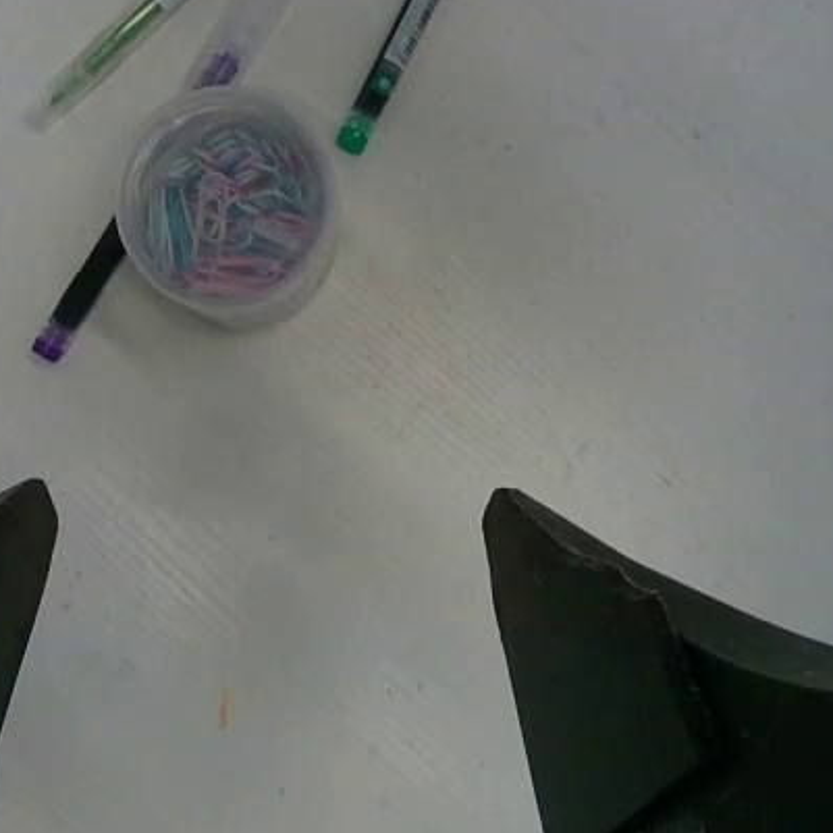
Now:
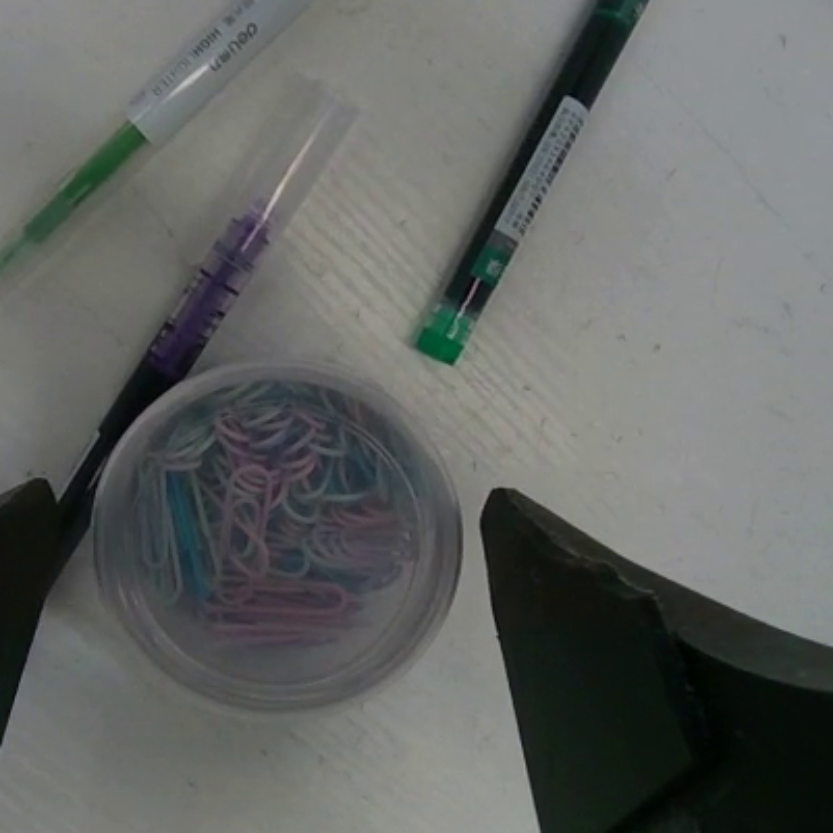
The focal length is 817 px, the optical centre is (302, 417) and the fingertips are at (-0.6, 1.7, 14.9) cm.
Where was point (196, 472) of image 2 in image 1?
[182, 187]
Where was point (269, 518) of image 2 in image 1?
[227, 209]
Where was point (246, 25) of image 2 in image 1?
out of view
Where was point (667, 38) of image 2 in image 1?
out of view
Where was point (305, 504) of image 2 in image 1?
[250, 201]
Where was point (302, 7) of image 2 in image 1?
out of view
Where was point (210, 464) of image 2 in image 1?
[191, 180]
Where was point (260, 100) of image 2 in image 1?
out of view
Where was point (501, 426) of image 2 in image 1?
[398, 203]
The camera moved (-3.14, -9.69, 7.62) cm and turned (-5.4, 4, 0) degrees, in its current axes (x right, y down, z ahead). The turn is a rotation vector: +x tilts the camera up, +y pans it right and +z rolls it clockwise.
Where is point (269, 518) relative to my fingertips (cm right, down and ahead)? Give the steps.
In image 1: (227, 209)
Lens distortion: small
With the camera's turn undone = (227, 209) rotated by (5.4, -4, 0) degrees = (166, 122)
Disparity in y = 122 − 518 = -396 px
Pixels from centre = 122 − 417 = -295 px
Depth = (focal length × move down − pixels from centre × move ahead) / disparity = (817 × (-9.69) − (-295) × 7.62) / (-396) = (-7916.73 − (-2247.9)) / (-396) = -5668.83 / (-396) = 14.3 cm
Right of the camera = (x − centre x) × depth / focal length = (269 − 302) × 14.3 / 817 = -0.6 cm
Down from the camera = (y − centre y) × depth / focal length = (518 − 417) × 14.3 / 817 = 1.8 cm
Offset = (right, down, depth) − fingertips = (-0.6, 1.8, 14.3) − (-0.6, 1.7, 14.9) = (0.0, 0.1, -0.6) cm
Is that point where the fingertips would close? yes
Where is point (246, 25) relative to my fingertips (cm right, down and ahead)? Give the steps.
In image 1: out of view, so can't triangulate
Estimated depth ≈ 16.1 cm
Right of the camera = (x − centre x) × depth / focal length = (246 − 302) × 16.1 / 817 = -1.1 cm
Down from the camera = (y − centre y) × depth / focal length = (25 − 417) × 16.1 / 817 = -7.7 cm
Offset = (right, down, depth) − fingertips = (-1.1, -7.7, 16.1) − (-0.6, 1.7, 14.9) = (-0.5, -9.4, 1.2) cm
Is that point where the fingertips would close? no
